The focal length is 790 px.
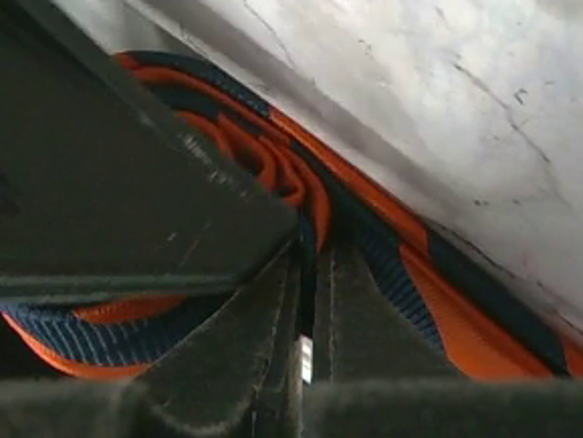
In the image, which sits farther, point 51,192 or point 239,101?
point 239,101

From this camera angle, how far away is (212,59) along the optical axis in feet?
0.44

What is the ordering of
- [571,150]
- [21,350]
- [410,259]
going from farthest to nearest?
[21,350] → [410,259] → [571,150]

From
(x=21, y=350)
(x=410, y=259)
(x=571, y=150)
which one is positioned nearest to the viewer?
(x=571, y=150)

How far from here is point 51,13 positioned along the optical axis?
0.12m

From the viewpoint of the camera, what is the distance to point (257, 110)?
13.5 centimetres

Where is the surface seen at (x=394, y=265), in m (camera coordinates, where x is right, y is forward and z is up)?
(0.017, 0.128, -0.007)

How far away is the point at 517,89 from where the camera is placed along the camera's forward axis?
0.08 metres

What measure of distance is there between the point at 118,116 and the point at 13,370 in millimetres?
69

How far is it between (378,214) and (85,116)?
0.05 metres

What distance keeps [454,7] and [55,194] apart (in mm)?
58

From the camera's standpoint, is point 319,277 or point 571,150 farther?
point 319,277

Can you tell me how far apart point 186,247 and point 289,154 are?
3.2 centimetres

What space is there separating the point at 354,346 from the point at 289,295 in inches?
0.81

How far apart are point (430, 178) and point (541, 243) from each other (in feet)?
0.06

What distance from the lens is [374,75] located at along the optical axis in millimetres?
102

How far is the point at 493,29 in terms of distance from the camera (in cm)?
7.9

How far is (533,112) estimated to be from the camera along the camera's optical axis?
0.09 m

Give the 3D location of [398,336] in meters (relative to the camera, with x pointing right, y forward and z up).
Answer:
(0.012, 0.092, -0.013)

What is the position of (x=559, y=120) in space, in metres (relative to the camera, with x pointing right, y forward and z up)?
(0.029, 0.083, 0.011)

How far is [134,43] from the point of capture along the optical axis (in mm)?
153

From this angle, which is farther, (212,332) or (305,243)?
(305,243)

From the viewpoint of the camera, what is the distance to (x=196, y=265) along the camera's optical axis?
0.11 m
